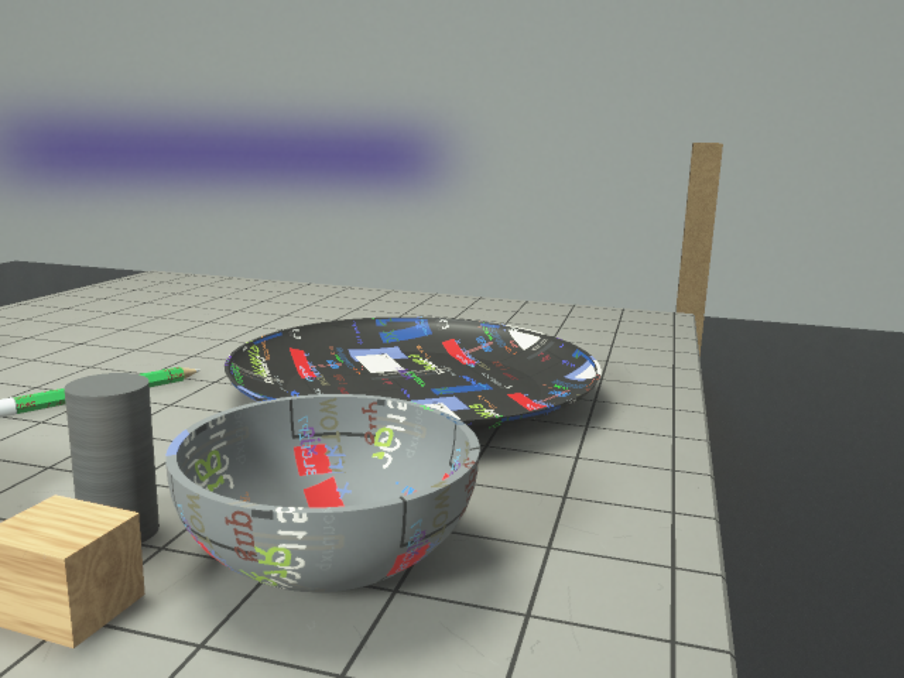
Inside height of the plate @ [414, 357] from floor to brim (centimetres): 2cm
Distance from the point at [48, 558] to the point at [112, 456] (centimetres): 6cm
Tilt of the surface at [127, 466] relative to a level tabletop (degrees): 90 deg
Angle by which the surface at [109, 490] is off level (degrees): 90 deg
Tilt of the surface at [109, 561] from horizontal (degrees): 90 deg
